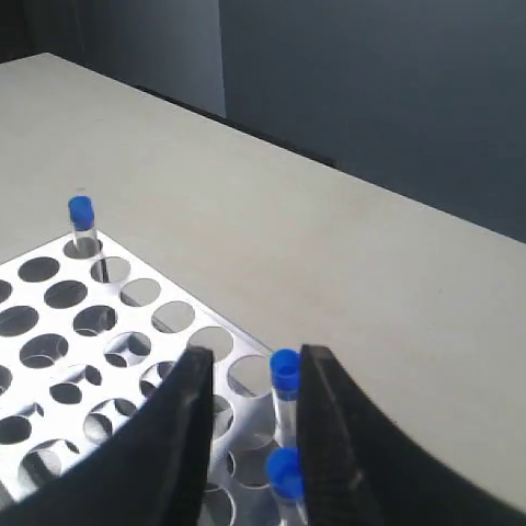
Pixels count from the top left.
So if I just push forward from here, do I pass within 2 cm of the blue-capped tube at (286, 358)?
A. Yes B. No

B

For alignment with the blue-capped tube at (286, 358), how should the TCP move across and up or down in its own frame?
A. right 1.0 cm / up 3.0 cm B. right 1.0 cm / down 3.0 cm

B

